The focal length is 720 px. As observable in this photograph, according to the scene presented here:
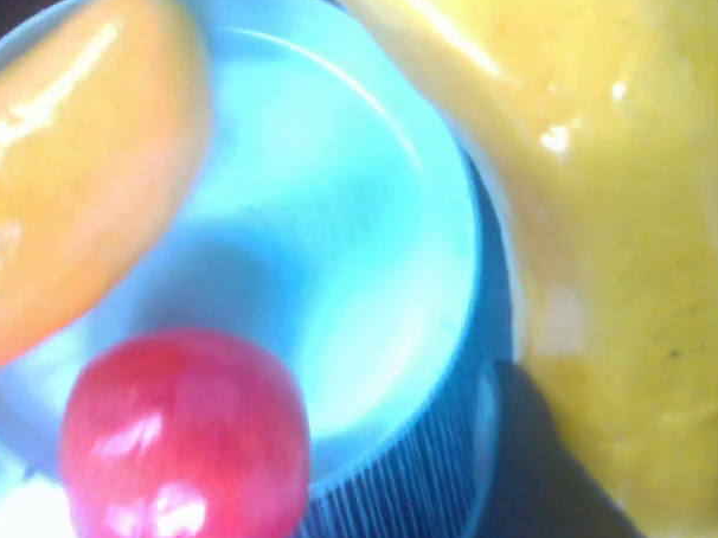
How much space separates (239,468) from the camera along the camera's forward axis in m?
0.195

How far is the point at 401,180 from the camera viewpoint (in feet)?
0.898

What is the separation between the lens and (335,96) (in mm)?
262

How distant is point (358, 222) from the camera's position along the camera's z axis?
0.893 ft

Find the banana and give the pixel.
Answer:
[603,245]

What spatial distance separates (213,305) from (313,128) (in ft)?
0.241

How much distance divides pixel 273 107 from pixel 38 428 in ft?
0.453

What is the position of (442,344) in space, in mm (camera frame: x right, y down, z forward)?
(33, 30, 286)

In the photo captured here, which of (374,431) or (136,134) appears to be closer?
(136,134)

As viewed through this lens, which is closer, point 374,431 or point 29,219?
point 29,219

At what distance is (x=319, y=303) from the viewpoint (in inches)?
10.65

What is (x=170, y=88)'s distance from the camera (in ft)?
0.689

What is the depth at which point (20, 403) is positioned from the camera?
24.5cm

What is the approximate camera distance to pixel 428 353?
0.284m

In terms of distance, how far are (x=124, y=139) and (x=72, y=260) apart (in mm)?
37

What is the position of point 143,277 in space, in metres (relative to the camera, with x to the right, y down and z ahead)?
(-0.075, 0.003, 0.253)

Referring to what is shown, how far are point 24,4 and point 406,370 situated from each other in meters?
0.185
